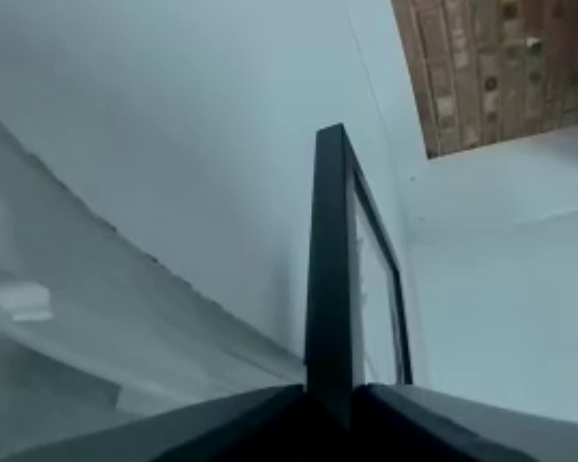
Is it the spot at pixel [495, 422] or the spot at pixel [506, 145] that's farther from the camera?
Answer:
The spot at pixel [506, 145] is further away.
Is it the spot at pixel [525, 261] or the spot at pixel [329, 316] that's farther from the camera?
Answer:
The spot at pixel [525, 261] is further away.
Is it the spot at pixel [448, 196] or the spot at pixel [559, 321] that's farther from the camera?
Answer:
The spot at pixel [448, 196] is further away.
